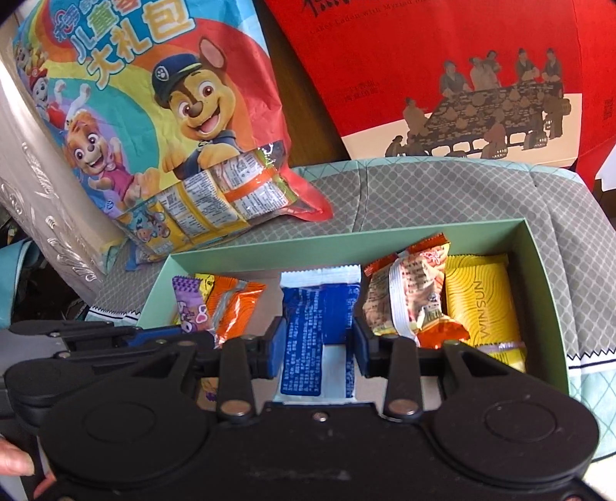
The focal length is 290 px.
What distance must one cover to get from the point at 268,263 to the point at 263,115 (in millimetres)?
166

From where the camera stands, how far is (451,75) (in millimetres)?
253

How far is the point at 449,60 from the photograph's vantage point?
0.24 meters

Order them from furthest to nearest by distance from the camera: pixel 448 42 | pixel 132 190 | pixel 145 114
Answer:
1. pixel 132 190
2. pixel 145 114
3. pixel 448 42

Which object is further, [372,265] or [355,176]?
[355,176]

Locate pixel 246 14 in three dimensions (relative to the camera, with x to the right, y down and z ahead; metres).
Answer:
(-0.076, -0.256, 0.218)

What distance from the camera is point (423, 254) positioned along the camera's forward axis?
0.21m

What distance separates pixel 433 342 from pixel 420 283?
0.04m

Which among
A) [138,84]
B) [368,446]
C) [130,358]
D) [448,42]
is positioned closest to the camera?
[368,446]

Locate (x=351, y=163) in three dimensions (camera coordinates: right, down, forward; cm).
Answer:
(4.5, -12.1, 36.9)

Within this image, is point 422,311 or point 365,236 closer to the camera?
point 422,311

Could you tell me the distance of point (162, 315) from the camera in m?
0.30

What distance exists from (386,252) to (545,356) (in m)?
0.16

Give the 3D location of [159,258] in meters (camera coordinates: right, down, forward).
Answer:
(-0.257, 0.006, 0.413)

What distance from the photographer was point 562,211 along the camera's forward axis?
0.24 meters

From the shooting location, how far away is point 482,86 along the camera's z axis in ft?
0.83

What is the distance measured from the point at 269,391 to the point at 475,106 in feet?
1.26

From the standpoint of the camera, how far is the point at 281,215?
1.240ft

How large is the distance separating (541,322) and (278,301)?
0.806 feet

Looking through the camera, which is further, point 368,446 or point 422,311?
point 422,311

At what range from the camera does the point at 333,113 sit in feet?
1.04

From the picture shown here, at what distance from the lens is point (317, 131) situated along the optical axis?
36.2cm

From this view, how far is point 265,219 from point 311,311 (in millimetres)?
250
